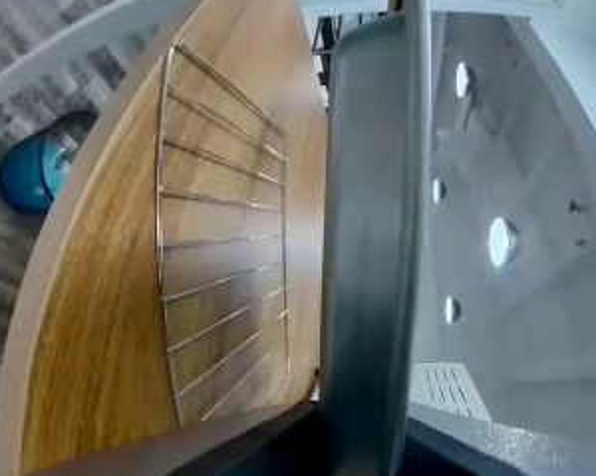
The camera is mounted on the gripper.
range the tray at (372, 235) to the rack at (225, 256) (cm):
19.1
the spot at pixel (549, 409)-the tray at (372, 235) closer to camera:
tray at (372, 235)
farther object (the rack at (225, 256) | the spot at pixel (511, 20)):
spot at pixel (511, 20)
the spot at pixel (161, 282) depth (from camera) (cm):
17.2
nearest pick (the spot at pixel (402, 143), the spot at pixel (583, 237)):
spot at pixel (402, 143)
